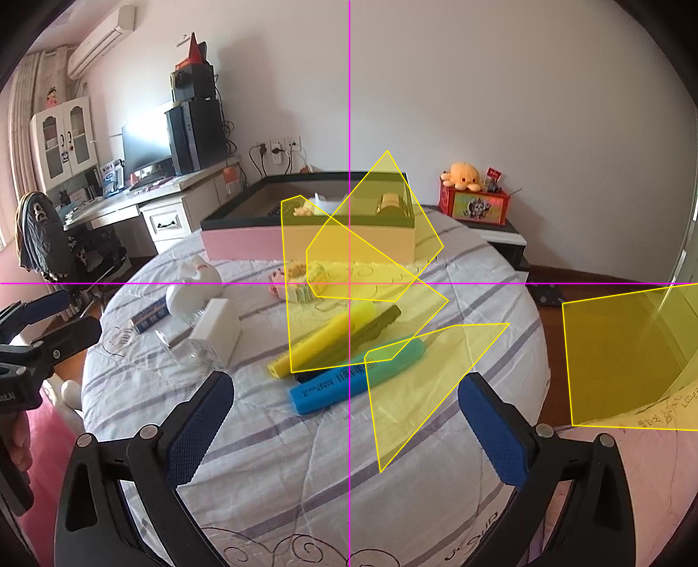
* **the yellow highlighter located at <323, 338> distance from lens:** 20.2 centimeters
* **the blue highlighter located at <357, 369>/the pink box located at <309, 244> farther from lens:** The pink box
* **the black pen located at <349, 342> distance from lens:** 20.1 centimeters
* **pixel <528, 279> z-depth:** 141.8 centimeters
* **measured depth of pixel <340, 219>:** 29.0 centimeters
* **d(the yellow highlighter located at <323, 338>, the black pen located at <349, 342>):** 2.0 centimeters
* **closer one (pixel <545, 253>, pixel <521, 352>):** Pixel <521, 352>
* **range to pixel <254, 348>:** 21.9 centimeters
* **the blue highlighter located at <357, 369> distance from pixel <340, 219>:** 17.6 centimeters
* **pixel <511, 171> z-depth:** 112.9 centimeters
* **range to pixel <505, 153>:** 108.0 centimeters
